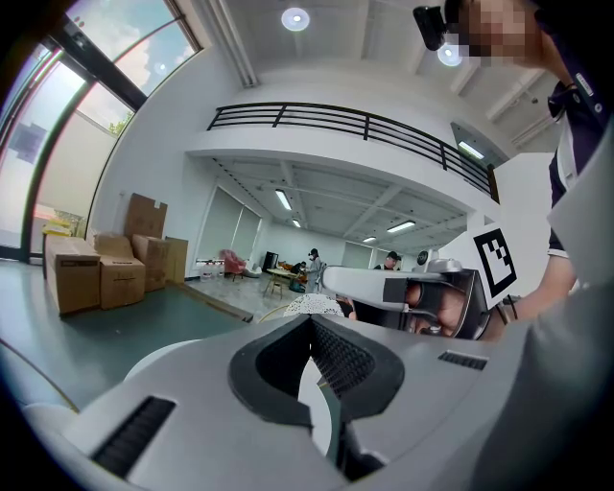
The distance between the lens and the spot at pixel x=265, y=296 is 344 cm.
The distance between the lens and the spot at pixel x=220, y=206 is 348 cm.
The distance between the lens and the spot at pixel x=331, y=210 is 436 cm.
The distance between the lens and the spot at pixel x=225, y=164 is 278 cm.
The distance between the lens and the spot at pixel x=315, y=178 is 277 cm.
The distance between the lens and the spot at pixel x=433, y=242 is 444 cm.
